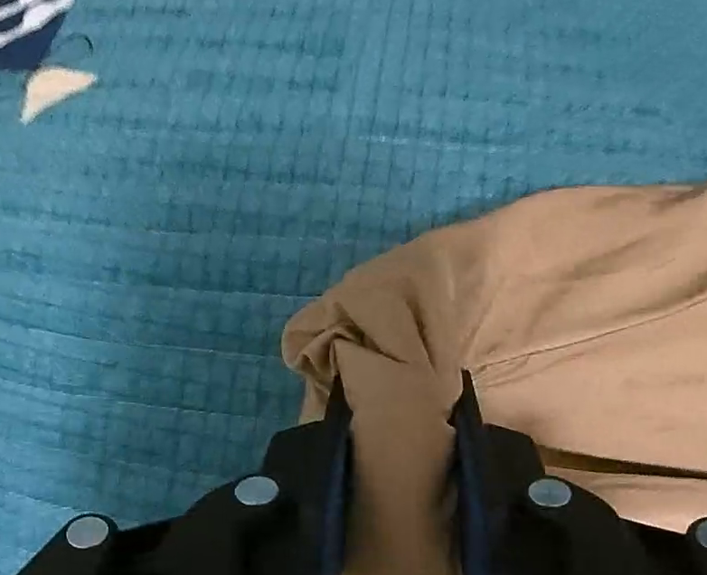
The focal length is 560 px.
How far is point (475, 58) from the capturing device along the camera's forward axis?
18.5cm

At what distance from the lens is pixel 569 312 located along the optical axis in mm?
131

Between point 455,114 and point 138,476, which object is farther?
point 455,114

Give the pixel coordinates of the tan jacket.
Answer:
(655,315)

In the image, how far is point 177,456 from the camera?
14.9cm

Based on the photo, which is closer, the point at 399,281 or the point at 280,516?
the point at 280,516

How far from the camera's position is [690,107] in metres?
0.182

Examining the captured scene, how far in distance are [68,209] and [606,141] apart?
18.9 cm

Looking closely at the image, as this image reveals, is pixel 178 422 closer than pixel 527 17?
Yes

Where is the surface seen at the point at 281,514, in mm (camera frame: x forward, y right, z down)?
(77, -11, 34)

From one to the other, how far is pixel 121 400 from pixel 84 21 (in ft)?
0.502

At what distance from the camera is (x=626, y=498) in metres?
0.116

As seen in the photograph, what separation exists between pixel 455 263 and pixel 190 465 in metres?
0.093

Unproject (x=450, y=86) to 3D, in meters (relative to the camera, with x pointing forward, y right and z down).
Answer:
(0.182, 0.033, -0.070)

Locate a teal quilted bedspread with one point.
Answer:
(266,171)

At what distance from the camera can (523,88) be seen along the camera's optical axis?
0.598 feet

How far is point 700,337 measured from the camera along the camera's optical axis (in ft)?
0.415

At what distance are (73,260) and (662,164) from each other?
0.207 m

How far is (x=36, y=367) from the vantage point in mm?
155
